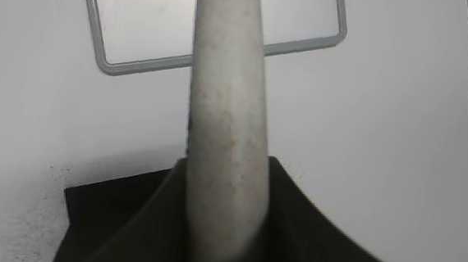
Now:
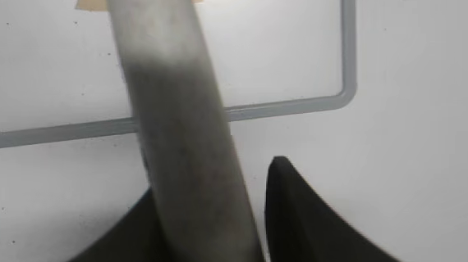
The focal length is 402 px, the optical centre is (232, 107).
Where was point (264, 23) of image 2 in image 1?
out of view
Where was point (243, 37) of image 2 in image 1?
[281, 1]
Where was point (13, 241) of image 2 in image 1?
[144, 132]
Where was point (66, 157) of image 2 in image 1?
[177, 77]
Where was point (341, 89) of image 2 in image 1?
[338, 31]
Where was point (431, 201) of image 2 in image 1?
[393, 104]
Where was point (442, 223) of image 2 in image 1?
[401, 118]
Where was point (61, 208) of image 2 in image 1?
[174, 110]
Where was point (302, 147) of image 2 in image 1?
[316, 70]
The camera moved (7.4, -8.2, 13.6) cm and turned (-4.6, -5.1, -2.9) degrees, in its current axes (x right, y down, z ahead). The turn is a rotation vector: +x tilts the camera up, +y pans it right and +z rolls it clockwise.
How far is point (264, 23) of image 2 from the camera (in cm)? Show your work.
Same point in image 1: out of view, so can't triangulate
Depth ≈ 20.6 cm
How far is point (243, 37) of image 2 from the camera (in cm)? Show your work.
Same point in image 1: (281, 1)
Lens distortion: small
Corrected for the turn = (281, 1) rotated by (4.6, 5.1, 2.9) degrees = (326, -33)
Parallax in x = 326 - 243 = 83 px
Pixels from centre = 326 - 232 = 94 px
Depth = (focal length * move right - pixels from centre * move ahead) / parallax = (402 * 7.4 - 94 * 13.6) / 83 = (2974.8 - 1278.4) / 83 = 1696.4 / 83 = 20.4 cm
